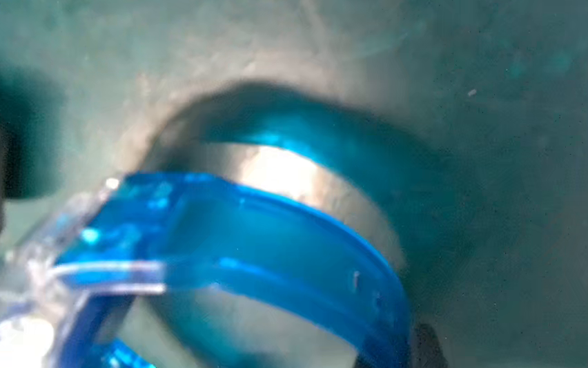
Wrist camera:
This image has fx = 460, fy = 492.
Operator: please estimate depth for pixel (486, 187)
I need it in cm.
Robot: 8.9 cm.
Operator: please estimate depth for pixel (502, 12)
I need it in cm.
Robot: 7.5 cm.
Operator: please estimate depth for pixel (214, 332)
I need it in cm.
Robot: 12.2 cm.
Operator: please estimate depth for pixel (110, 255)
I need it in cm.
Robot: 8.8 cm.
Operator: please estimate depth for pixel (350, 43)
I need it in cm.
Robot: 8.6 cm.
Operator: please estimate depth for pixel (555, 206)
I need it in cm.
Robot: 8.6 cm.
